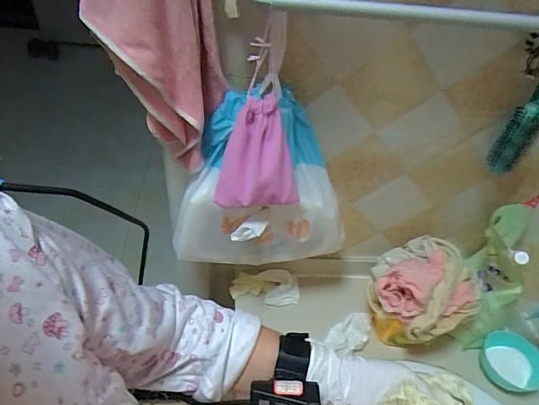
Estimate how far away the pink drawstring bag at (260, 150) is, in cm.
46.5
